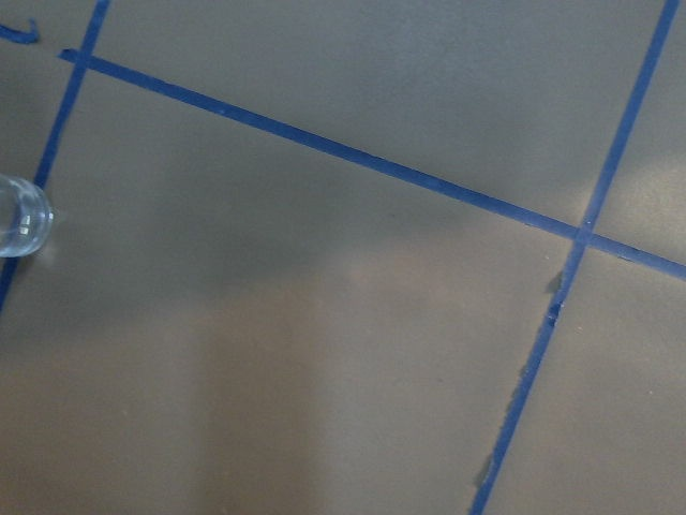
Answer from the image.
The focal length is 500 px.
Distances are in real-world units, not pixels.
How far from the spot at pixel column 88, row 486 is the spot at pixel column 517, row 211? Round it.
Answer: around 15 inches
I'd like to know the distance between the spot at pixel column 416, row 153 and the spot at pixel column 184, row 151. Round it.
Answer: around 7 inches
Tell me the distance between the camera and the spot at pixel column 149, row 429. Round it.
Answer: around 15 inches
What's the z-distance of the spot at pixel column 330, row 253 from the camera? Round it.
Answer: around 15 inches
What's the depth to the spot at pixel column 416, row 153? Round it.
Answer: around 15 inches
